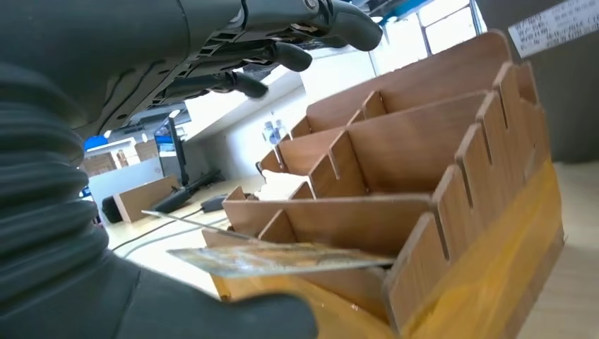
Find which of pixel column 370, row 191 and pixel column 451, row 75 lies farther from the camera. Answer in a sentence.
It's pixel column 370, row 191.
